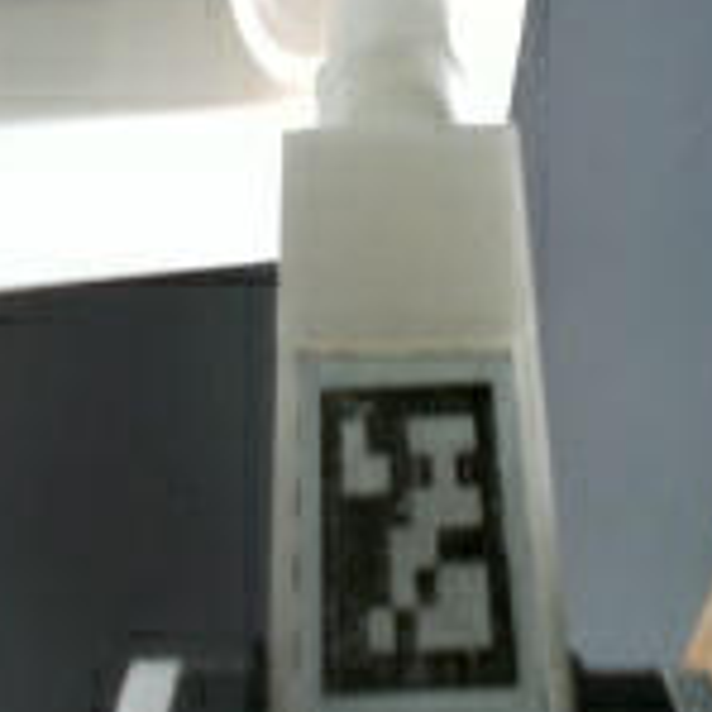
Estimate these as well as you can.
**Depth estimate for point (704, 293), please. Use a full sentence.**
The scene depth at point (704, 293) is 25.4 centimetres.

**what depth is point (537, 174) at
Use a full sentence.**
Point (537, 174) lies at roughly 22.0 centimetres from the camera.

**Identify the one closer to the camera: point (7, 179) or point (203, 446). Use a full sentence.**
Out of point (7, 179) and point (203, 446), closest to the camera is point (7, 179).

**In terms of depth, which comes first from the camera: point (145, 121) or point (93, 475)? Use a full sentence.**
Of point (145, 121) and point (93, 475), the camera is closer to point (145, 121).

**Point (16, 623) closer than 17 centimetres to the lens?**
nope

